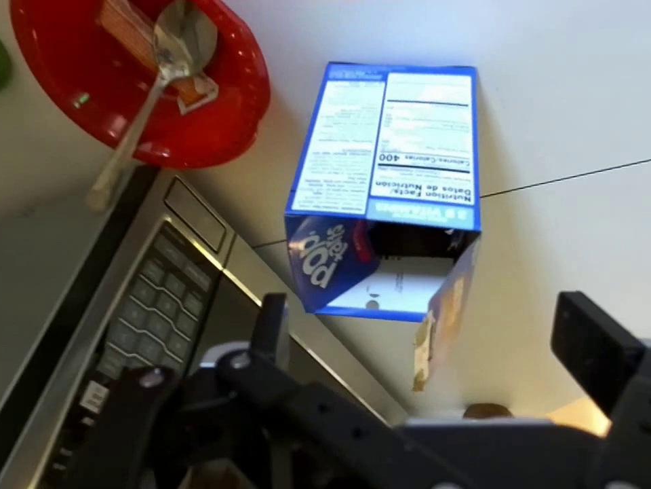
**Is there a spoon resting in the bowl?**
Yes, a spoon is resting in the bowl.

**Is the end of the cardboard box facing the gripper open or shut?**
It's open.

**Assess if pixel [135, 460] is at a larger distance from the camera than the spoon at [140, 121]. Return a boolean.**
false

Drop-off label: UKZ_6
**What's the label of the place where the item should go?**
The item should go to UKZ_6.

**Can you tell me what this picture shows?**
A black gripper is over a pale surface with an open blue Pop-Tarts box, a red bowl holding a spoon and wrappers, and a silver and black appliance with a keypad.

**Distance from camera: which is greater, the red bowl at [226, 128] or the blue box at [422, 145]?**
the red bowl

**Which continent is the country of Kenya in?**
Kenya is in Africa.

